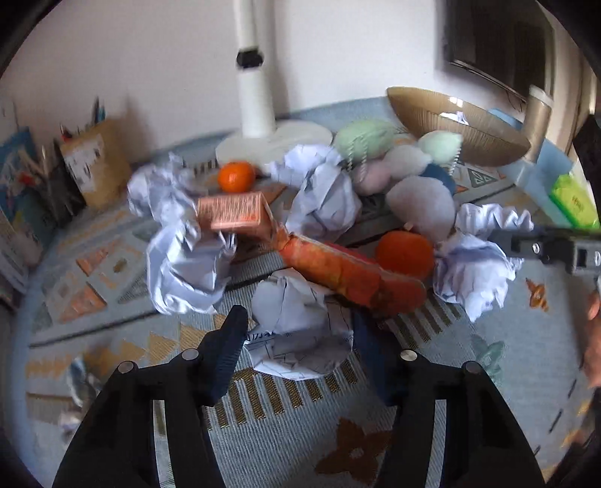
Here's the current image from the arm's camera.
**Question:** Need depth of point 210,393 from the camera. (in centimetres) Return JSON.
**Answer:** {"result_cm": 6.1}

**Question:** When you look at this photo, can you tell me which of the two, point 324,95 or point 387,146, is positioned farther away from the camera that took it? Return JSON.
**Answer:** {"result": "point 324,95"}

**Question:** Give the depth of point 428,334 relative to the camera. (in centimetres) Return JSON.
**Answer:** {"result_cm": 12.1}

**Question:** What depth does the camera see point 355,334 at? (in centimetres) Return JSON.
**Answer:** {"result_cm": 10.2}

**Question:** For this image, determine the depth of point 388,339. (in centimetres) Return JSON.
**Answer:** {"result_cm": 8.3}

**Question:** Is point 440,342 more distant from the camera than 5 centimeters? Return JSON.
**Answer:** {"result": true}

